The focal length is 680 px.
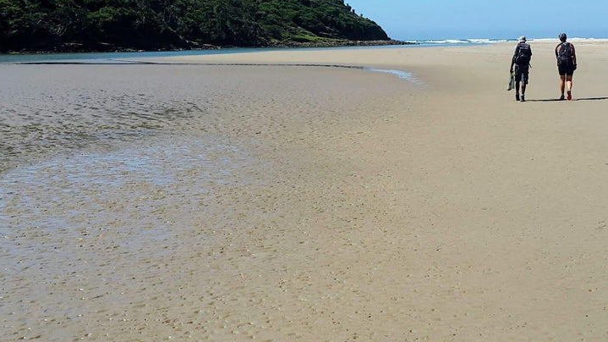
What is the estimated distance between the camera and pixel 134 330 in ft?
13.6

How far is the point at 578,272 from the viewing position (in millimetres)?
4678

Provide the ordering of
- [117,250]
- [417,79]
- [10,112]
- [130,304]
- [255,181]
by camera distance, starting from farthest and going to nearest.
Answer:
[417,79] > [10,112] > [255,181] > [117,250] > [130,304]

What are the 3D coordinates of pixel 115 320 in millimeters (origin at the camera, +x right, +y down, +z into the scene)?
(-1112, 889, 4293)

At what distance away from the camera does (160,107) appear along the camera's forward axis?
56.8ft

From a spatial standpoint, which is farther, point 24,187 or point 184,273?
point 24,187

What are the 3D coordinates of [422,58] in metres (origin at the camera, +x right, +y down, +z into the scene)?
(8.31, -7.85, 46.45)

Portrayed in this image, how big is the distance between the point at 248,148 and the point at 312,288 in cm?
617

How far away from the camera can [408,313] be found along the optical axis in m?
4.17

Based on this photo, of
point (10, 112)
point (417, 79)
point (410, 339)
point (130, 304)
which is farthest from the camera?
point (417, 79)

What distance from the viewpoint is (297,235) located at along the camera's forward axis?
596 cm

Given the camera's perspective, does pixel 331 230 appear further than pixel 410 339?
Yes

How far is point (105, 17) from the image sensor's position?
3235 inches

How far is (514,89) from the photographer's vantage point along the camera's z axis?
20418 mm

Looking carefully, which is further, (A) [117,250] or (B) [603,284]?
(A) [117,250]

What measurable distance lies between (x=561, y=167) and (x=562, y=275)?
408 cm

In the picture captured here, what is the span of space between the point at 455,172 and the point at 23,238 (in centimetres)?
485

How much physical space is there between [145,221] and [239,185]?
63.5 inches

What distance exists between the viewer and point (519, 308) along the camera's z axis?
4.11 metres

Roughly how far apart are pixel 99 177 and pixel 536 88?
15514mm

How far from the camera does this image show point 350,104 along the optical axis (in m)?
17.0

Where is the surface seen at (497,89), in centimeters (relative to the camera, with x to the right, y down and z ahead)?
(607, -255, 2056)

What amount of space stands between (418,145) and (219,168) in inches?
127
